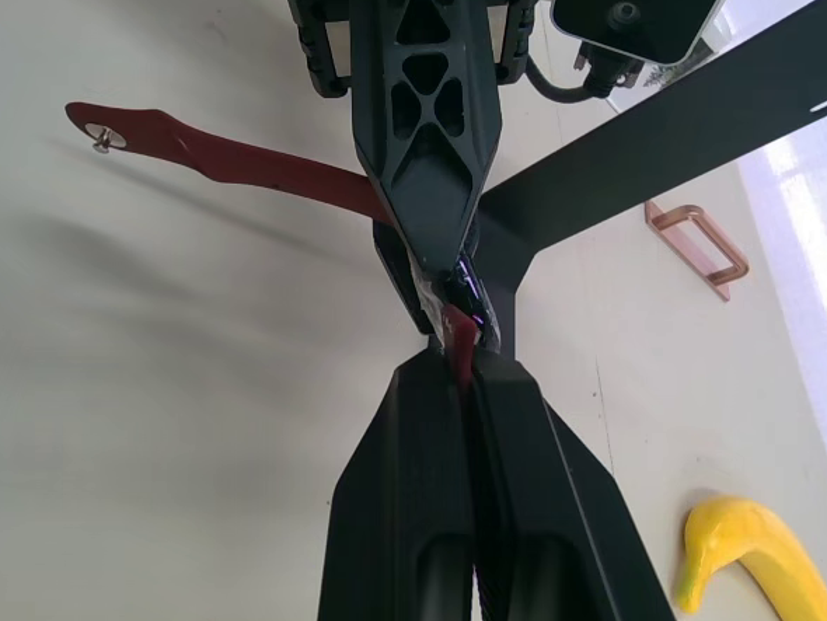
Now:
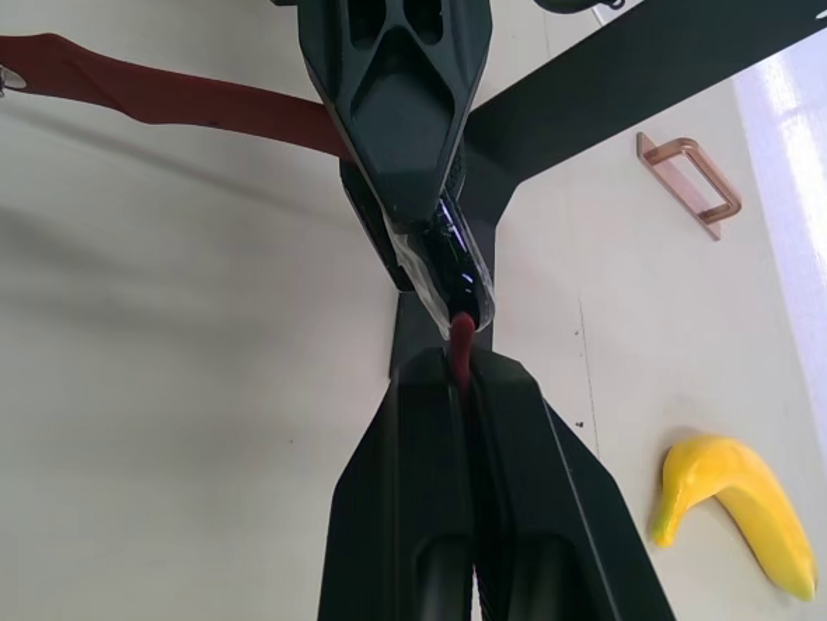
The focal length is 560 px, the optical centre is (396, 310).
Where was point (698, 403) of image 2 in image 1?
[716, 463]
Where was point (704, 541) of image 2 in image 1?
[730, 608]
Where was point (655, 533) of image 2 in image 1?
[680, 598]
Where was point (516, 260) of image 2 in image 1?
[536, 325]
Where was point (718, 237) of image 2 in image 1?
[727, 298]
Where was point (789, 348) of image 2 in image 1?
[803, 406]
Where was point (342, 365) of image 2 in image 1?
hidden
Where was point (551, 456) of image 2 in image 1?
on the gripper
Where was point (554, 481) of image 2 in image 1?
on the gripper
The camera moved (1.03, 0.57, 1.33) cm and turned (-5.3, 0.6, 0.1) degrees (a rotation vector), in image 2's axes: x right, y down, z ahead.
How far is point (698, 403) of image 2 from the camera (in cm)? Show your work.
Same point in image 1: (716, 463)
Lens distortion: small
With the camera's turn undone = (716, 463) rotated by (5.3, -0.6, -0.1) degrees = (702, 407)
Disparity in x = 702 - 698 = 4 px, too small to triangulate
Estimated depth ≈ 37.4 cm
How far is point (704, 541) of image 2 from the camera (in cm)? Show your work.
Same point in image 1: (730, 608)
Lens distortion: small
With the camera's turn undone = (730, 608) rotated by (5.3, -0.6, -0.1) degrees = (709, 542)
Disparity in x = 709 - 704 = 5 px, too small to triangulate
Estimated depth ≈ 32.8 cm
